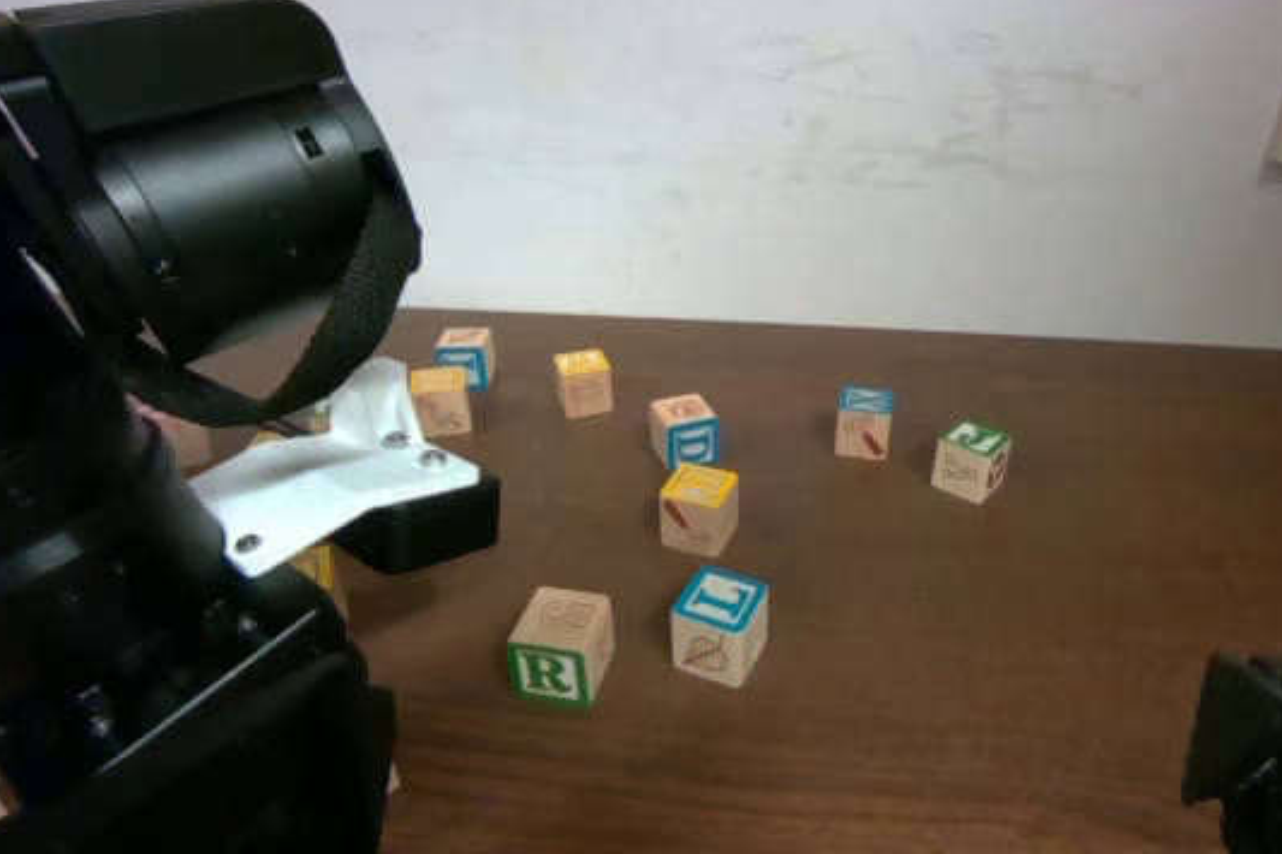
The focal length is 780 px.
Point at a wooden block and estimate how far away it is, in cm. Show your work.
Position in the image: (722, 605)
Edge pixels: (702, 676), (735, 576)
Size in pixels = √((735 − 702)² + (676 − 576)²) = 105 px
Physical size ≈ 4.1 cm
Distance = focal length × physical size ÷ size in pixels = 780 × 4.1 ÷ 105 = 30.5 cm
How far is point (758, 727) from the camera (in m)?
0.292
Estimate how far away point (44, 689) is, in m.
0.158
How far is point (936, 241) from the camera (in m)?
0.588
